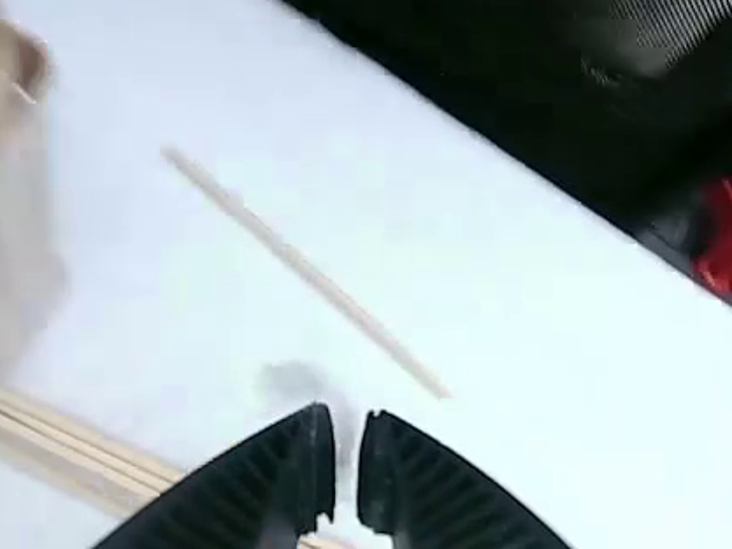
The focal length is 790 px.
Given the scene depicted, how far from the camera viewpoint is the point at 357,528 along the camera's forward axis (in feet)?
1.247

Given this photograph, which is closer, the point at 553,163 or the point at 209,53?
the point at 209,53

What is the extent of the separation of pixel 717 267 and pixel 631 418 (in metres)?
0.954

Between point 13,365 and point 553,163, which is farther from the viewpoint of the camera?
point 553,163

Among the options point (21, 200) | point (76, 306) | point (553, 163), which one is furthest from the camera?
point (553, 163)

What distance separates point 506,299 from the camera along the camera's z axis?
0.457m

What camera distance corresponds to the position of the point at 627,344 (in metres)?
0.471

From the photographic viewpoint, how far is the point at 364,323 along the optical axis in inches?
16.66

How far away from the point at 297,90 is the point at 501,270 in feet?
0.523

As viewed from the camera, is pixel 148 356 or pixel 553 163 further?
pixel 553 163

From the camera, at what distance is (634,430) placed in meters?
0.451

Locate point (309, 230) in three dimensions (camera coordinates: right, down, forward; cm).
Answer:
(-3.1, -2.4, 43.7)

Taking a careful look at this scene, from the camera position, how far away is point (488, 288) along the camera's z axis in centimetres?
45.7

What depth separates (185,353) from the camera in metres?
0.389

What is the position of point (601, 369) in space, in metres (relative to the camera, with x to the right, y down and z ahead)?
(0.134, 0.054, 0.459)

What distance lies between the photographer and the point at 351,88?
481mm

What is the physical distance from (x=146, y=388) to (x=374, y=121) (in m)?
0.208

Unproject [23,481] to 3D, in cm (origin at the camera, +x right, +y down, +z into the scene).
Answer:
(-15.0, 9.1, 34.6)

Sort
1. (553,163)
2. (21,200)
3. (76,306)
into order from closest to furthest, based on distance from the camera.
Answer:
(21,200), (76,306), (553,163)

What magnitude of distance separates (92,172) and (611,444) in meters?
0.316

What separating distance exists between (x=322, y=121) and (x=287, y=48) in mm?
52

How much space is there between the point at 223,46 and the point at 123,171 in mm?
102

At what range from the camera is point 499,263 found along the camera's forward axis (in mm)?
465
